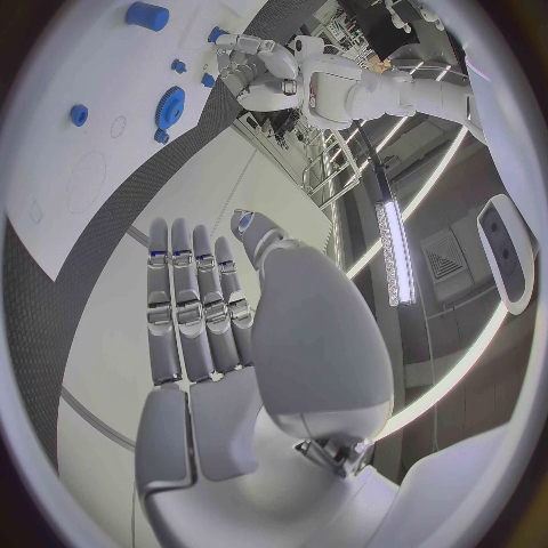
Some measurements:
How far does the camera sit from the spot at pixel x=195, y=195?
Roughly 1.137 metres.
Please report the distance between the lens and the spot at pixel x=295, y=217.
Roughly 1.440 metres.
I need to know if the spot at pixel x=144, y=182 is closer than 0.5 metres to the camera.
Yes.
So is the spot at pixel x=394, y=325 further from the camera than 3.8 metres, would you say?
No.
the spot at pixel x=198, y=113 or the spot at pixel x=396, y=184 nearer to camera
The spot at pixel x=198, y=113.
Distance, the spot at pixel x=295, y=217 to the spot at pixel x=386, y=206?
Roughly 0.953 metres.
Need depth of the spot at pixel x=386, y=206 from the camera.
Roughly 0.548 metres.
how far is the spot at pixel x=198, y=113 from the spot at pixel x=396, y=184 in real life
Roughly 3.816 metres.
